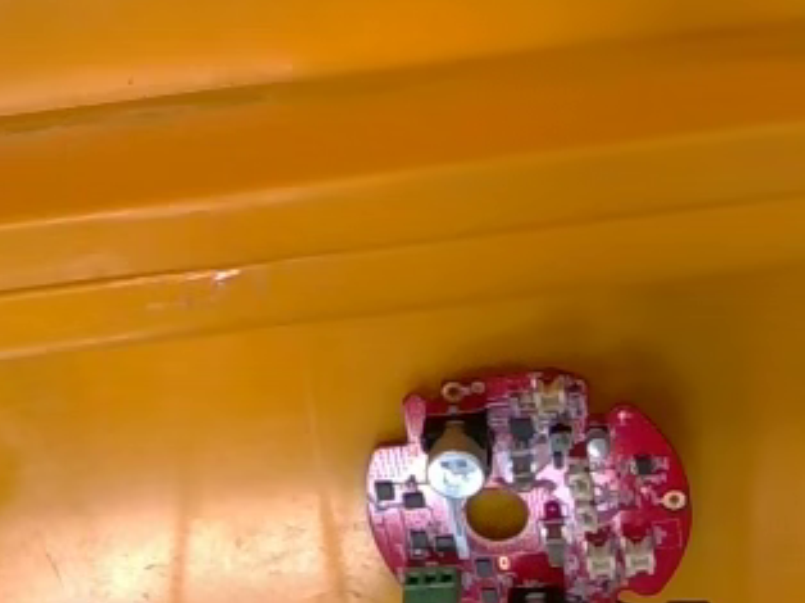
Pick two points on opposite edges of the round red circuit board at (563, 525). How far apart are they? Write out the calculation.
True size ≈ 9.1 cm
Endpoints: (377, 450), (672, 569)
Size in pixels = sqrt((672 - 377)^2 + (569 - 450)^2) = 318 px
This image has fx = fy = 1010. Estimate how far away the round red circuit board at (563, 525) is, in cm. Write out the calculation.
Depth = focal length * true size / size in pixels = 1010 * 9.1 / 318 = 28.9 cm
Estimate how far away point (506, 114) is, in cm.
21.9
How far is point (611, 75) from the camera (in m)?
0.237
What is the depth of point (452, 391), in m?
0.278
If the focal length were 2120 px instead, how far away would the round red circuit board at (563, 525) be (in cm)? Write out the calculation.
Depth = focal length * true size / size in pixels = 2120 * 9.1 / 318 = 60.7 cm
